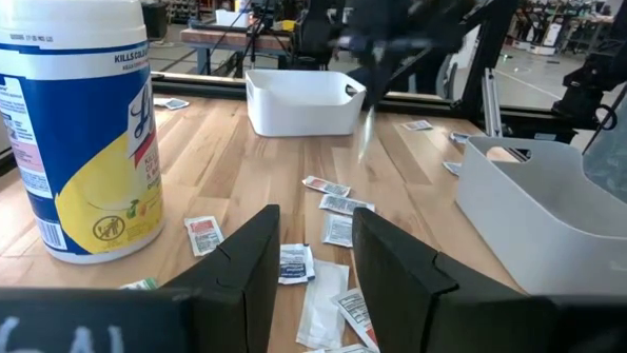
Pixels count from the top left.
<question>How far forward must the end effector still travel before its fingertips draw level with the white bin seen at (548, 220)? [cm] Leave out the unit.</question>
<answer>14.4</answer>
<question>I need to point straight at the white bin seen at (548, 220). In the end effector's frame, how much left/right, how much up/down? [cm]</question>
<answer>19.4 to the right, 7.8 down</answer>
